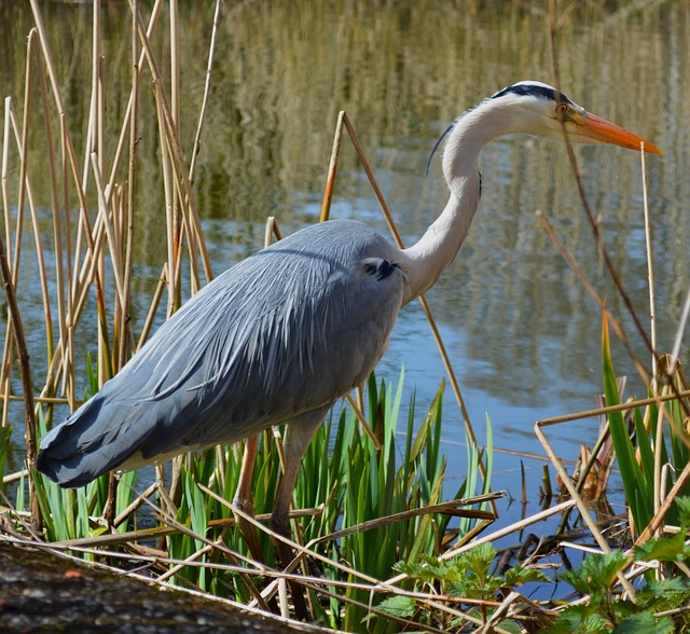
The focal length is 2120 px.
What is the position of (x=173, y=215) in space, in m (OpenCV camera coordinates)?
(-0.52, -0.31, 6.39)

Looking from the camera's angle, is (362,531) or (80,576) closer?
(80,576)

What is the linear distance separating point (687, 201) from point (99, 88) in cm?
1078

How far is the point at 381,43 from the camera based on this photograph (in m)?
32.5

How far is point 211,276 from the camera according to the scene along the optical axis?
6.56m

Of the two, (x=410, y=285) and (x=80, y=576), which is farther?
(x=410, y=285)

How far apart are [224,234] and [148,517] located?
21.7 feet

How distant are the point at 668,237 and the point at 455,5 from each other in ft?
87.8

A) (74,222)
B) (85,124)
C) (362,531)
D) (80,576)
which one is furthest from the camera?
(85,124)

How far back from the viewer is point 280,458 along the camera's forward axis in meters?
6.46

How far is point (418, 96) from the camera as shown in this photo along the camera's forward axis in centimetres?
2428

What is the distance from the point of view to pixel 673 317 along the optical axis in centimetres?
1210

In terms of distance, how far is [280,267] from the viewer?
6074 mm

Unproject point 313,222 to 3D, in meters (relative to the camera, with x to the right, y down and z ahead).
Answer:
(-0.22, -0.64, 14.47)

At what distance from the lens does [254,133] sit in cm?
2039

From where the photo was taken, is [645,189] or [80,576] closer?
[80,576]

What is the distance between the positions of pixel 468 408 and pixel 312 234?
12.6 ft

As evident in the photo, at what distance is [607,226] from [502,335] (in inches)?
151

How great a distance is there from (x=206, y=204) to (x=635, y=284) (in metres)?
4.14

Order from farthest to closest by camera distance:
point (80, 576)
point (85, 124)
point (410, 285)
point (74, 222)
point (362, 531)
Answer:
point (85, 124) → point (74, 222) → point (410, 285) → point (362, 531) → point (80, 576)

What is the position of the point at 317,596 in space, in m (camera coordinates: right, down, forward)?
(-0.07, 0.75, 5.68)

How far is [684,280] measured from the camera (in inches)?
519

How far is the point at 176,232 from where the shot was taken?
252 inches
